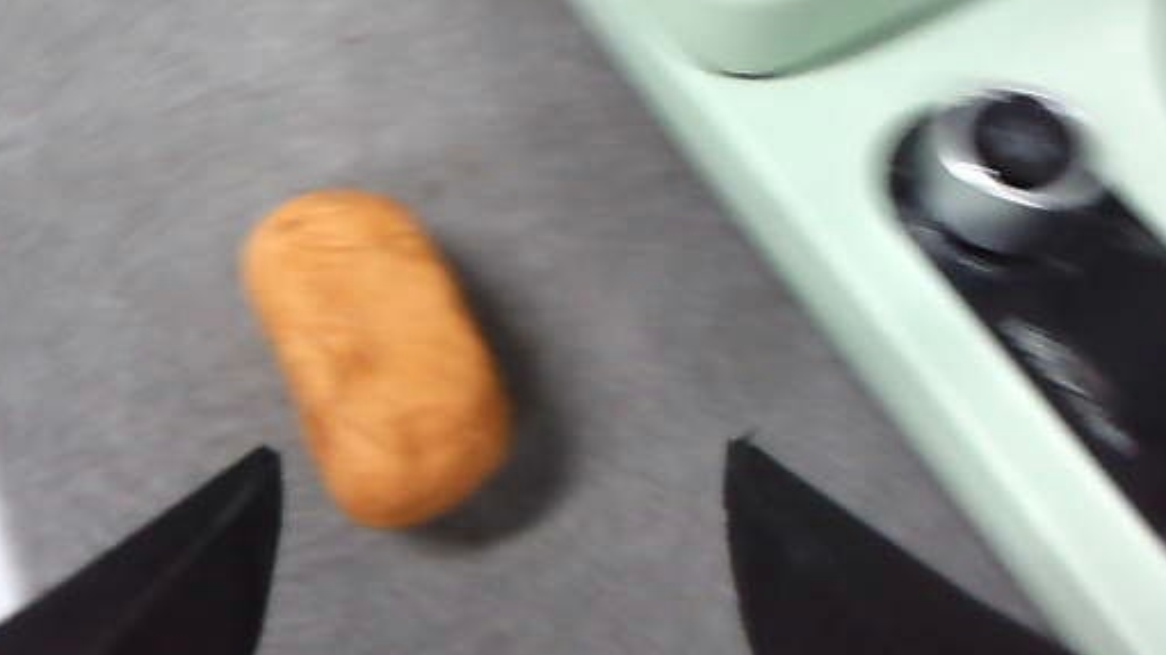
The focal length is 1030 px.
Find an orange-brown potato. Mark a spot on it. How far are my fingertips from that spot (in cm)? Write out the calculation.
Where the fingertips would meet: pixel (507, 478), depth ≈ 12.3 cm
Orange-brown potato: pixel (386, 366), depth ≈ 23.4 cm
Forward = object depth − fingertip depth = 23.4 − 12.3 = 11.1 cm
Right of the fingertips ≈ -2.7 cm
Down from the fingertips ≈ 0.1 cm
Straight-line distance = √(forward² + right² + down²) = √(11.1² + (-2.7)² + 0.1²) = 11.4 cm
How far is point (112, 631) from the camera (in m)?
0.081
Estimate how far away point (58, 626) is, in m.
0.082
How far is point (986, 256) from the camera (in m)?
0.227
